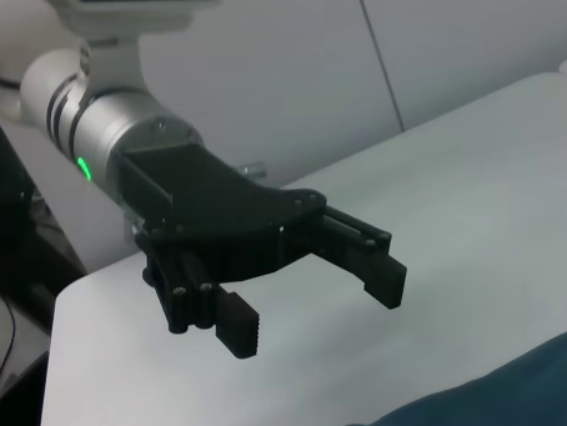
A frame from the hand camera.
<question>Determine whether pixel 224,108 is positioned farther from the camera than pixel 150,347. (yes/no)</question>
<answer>Yes</answer>
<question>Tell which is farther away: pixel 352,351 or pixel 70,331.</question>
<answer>Pixel 70,331</answer>
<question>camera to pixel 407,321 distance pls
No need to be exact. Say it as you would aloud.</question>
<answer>Fifty-two centimetres</answer>
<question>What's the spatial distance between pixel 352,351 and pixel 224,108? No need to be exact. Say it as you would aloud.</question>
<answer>Forty-three centimetres</answer>
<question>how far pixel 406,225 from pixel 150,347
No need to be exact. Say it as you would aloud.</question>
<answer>Twenty-four centimetres</answer>
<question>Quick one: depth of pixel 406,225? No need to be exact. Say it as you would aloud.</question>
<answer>Sixty-five centimetres</answer>
